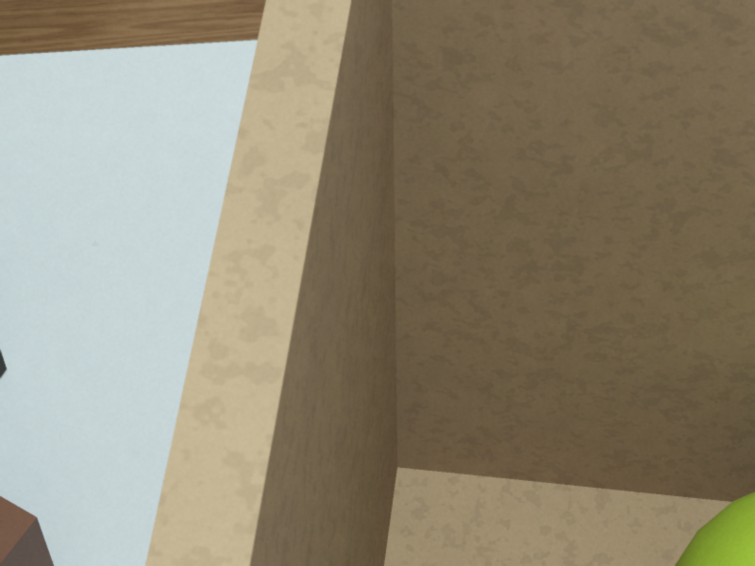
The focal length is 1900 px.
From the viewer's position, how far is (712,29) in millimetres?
329

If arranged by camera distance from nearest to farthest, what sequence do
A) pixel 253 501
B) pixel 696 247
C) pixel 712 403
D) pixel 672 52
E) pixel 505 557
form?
pixel 253 501 < pixel 672 52 < pixel 696 247 < pixel 712 403 < pixel 505 557

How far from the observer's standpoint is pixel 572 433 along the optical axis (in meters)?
0.448

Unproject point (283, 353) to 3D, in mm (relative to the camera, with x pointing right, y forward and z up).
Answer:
(-12, 235, -9)

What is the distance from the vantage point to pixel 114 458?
1.570ft

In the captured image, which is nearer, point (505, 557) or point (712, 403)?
point (712, 403)

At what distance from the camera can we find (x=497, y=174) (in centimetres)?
37.0

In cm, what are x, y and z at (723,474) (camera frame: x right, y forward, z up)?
(8.3, 45.5, -4.6)

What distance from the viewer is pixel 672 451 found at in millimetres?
449

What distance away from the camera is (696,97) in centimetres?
34.4

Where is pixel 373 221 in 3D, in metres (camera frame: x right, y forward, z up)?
(-0.001, 0.338, 0.011)

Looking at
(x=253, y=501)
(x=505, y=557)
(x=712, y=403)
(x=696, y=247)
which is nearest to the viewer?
(x=253, y=501)

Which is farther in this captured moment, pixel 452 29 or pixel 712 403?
pixel 712 403

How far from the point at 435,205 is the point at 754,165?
0.064 m

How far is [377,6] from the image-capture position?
1.012ft

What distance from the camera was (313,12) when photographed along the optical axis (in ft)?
0.876

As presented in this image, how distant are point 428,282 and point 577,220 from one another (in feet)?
0.131

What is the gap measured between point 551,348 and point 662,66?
9.7 centimetres

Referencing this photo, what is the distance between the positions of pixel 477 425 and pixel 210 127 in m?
0.137

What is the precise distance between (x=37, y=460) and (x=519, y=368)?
131 millimetres

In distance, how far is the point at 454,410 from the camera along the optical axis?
446mm

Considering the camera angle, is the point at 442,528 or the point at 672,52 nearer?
the point at 672,52
